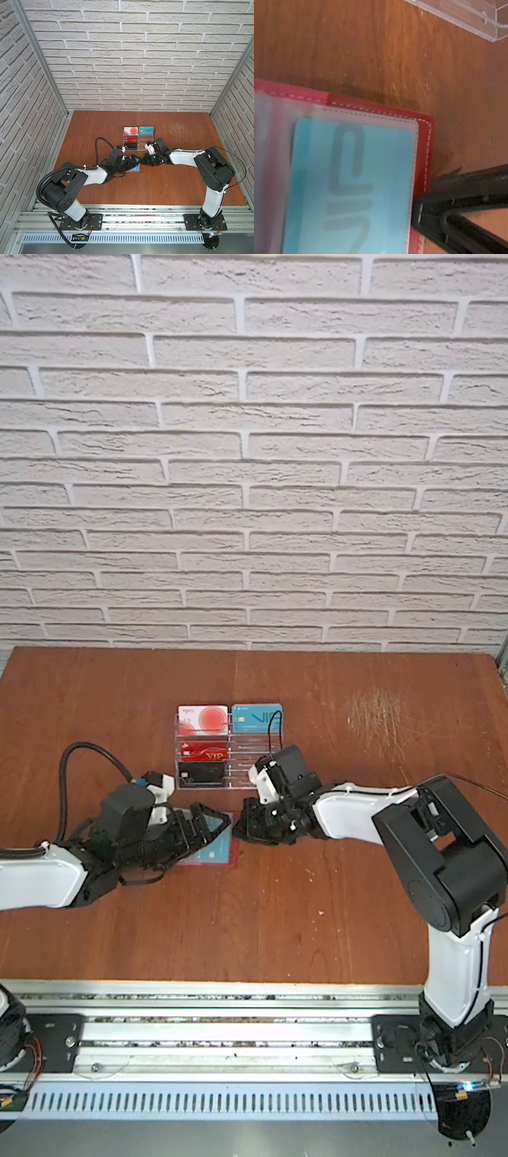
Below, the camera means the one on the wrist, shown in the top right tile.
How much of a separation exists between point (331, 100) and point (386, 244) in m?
0.06

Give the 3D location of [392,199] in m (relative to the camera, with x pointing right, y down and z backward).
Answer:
(0.006, 0.028, -0.132)

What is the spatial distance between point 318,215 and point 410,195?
1.71 inches

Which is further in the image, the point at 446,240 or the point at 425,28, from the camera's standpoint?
the point at 425,28

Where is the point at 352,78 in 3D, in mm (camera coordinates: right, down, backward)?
(-11, -18, -134)

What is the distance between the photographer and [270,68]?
11.3 cm

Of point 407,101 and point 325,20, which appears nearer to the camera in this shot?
point 325,20

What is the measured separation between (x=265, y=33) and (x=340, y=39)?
0.095ft

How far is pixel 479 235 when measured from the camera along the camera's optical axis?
142 millimetres

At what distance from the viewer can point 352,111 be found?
11.9 centimetres

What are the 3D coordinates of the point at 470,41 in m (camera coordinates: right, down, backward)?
(0.057, -0.050, -0.192)

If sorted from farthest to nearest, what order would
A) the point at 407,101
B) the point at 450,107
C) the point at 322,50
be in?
the point at 450,107 → the point at 407,101 → the point at 322,50

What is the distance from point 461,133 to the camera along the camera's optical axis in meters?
0.18

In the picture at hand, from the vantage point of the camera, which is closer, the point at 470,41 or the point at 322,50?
the point at 322,50

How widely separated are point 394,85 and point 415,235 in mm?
69

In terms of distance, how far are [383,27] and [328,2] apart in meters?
0.03

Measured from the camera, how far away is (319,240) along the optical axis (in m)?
0.11

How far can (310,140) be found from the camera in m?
0.11

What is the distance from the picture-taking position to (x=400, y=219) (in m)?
0.14

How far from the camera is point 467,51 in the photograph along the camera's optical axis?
0.623 feet

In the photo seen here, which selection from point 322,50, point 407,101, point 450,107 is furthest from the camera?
point 450,107

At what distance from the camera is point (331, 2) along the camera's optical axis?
128 mm

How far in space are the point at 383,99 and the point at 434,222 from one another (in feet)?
0.18
